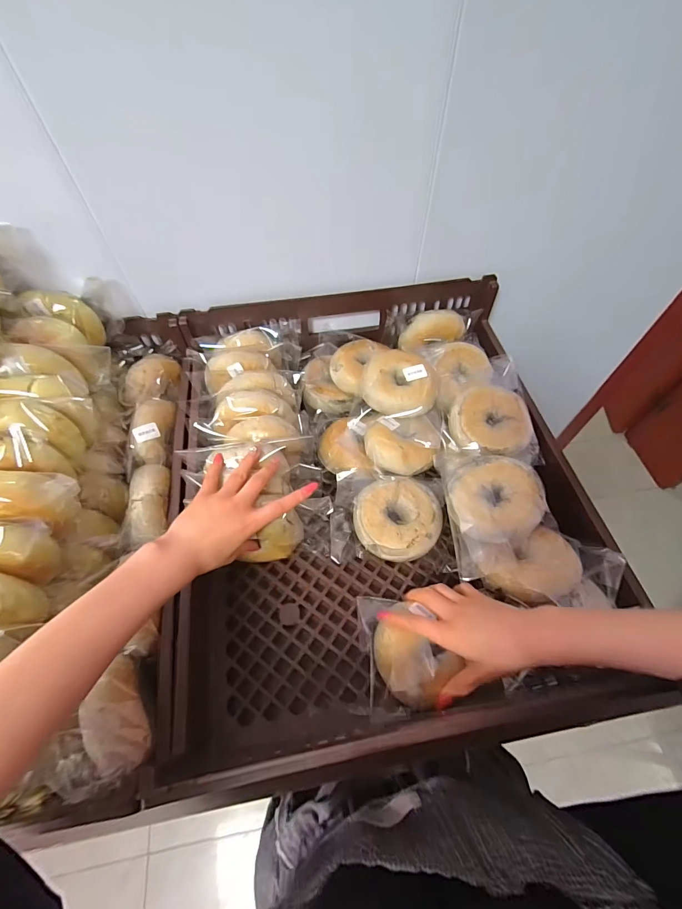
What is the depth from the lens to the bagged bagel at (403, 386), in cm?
53.6
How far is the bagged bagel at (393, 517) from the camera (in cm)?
51.2
